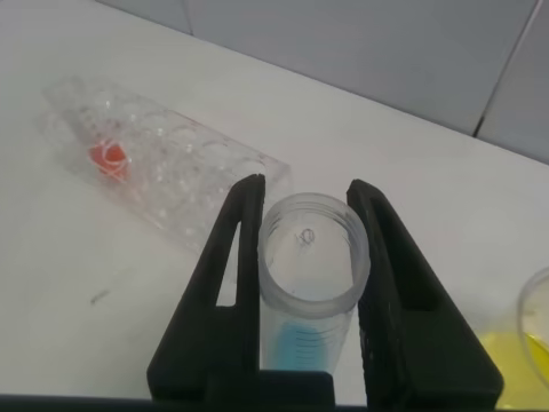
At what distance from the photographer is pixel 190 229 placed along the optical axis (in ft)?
1.14

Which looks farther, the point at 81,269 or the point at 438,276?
the point at 81,269

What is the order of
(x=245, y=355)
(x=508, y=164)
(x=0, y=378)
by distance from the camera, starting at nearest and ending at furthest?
(x=245, y=355)
(x=0, y=378)
(x=508, y=164)

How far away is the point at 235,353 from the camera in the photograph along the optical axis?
0.225 feet

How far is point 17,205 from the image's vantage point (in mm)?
388

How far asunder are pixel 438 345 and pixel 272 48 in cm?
44.9

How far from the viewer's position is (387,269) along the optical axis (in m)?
0.09

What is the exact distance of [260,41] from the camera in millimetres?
465

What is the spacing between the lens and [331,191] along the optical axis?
1.179 feet

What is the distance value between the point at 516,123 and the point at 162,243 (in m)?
0.35

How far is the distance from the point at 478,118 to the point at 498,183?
0.221 ft

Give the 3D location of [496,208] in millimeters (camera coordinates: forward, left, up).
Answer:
(330, -199, -3)

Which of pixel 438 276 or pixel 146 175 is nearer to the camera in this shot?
pixel 438 276

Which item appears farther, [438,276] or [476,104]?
[476,104]

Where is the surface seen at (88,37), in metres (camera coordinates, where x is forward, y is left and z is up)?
(0.574, 0.288, 0.261)

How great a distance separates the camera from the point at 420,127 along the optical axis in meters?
0.40

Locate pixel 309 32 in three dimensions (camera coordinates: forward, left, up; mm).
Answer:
(410, -38, 191)

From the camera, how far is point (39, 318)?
12.25 inches

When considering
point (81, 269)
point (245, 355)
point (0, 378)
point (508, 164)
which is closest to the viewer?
point (245, 355)

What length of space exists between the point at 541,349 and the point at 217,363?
286 millimetres

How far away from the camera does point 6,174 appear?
0.42 meters

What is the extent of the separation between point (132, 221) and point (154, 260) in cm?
5.3

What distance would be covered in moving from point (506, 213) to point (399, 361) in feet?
1.04
